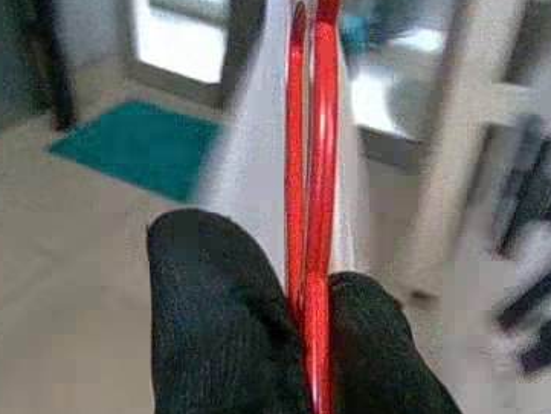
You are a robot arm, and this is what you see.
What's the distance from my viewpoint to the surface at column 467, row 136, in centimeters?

In this image, the depth of the surface at column 467, row 136 is roughly 100.2 centimeters.

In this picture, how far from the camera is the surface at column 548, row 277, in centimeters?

Along the camera's viewing axis, the surface at column 548, row 277 is 39.8 centimeters out.

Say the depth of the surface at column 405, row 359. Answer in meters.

The distance from the camera to the surface at column 405, row 359 is 0.069 meters.

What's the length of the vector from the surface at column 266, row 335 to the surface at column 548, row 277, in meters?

A straight line from the surface at column 266, row 335 to the surface at column 548, row 277 would be 0.374 meters long.

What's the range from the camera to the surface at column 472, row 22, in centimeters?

The surface at column 472, row 22 appears at a camera distance of 91.8 centimeters.

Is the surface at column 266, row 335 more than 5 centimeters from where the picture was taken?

yes

